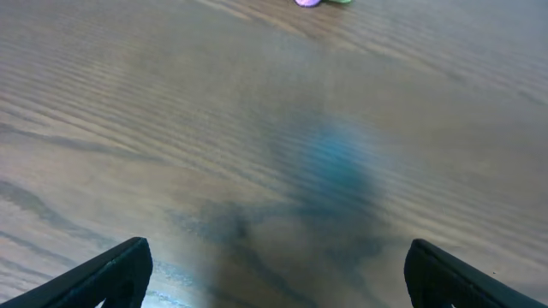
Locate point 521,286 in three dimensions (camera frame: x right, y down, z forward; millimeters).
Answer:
(186, 100, 209)

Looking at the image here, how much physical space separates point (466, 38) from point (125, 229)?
41.0 cm

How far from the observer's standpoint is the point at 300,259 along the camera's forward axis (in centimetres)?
19.9

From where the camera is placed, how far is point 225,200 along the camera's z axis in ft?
0.690

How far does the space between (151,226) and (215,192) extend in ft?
0.164

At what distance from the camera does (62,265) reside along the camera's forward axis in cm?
17.9

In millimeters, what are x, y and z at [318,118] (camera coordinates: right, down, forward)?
(38, -33, 253)

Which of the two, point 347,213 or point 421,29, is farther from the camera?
point 421,29

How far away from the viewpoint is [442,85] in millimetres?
291

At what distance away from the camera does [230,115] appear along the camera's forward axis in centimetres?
24.4

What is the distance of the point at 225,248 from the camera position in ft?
0.642

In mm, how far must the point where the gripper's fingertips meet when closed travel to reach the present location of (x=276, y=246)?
110

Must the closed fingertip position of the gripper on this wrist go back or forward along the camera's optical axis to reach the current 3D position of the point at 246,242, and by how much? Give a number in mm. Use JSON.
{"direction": "forward", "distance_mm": 104}

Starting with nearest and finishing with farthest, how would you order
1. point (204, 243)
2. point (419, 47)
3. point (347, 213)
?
point (204, 243) < point (347, 213) < point (419, 47)

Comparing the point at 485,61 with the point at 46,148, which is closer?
the point at 46,148

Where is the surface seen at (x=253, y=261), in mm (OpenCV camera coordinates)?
(-16, 75, 194)

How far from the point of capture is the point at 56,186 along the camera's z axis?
0.200 metres

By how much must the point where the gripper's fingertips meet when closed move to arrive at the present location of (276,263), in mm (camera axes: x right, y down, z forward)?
(1, 43, 100)

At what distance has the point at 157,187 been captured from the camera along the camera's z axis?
20.8cm

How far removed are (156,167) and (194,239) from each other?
0.211 ft

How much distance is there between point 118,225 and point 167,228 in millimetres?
34

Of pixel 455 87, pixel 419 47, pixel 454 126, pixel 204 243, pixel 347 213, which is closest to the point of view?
pixel 204 243

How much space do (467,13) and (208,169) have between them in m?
0.385

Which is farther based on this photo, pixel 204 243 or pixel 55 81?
pixel 55 81

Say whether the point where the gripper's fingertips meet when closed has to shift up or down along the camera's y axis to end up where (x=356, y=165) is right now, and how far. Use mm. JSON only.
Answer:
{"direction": "up", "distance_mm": 25}

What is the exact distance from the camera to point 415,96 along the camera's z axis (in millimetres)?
280
